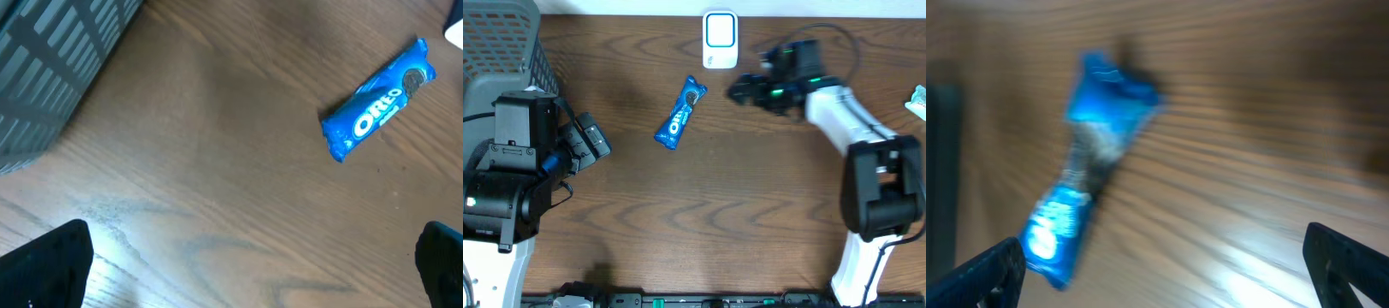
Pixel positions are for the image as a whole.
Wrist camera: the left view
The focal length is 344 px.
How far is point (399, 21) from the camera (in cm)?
47.8
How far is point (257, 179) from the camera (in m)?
0.407
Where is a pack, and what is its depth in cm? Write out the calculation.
Pixel: (380, 100)
Endpoints: (365, 83), (394, 115)
Apparent span = √((394 - 365)² + (115 - 83)²) = 43 px
Actual span ≈ 5.5 cm
Depth = focal length × actual span / apparent span = 344 × 5.5 / 43 = 44.0 cm
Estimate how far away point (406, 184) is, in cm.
44.7
